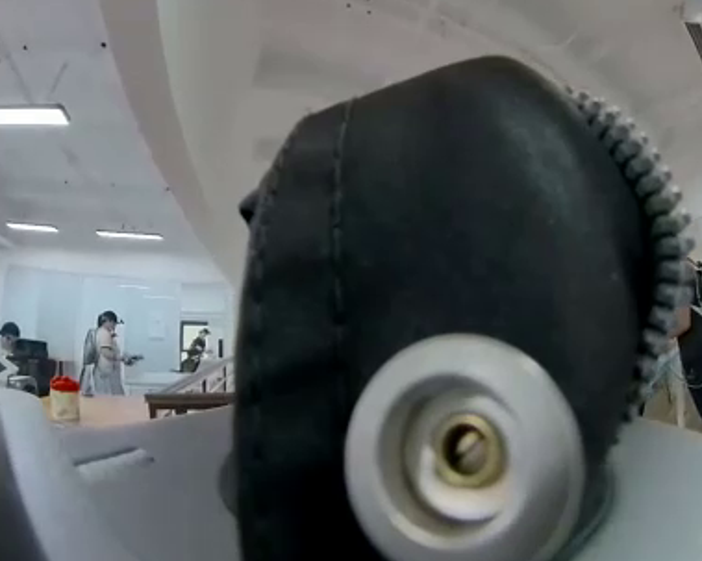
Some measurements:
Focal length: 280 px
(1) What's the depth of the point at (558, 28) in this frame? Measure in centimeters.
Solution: roughly 134.5 cm
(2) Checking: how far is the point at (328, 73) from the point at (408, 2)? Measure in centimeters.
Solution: roughly 103.2 cm
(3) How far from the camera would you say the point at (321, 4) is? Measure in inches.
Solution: roughly 58.6 in
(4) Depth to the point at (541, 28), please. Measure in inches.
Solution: roughly 54.9 in
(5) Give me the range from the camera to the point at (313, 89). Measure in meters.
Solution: roughly 2.437 m
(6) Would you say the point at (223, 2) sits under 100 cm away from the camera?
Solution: no
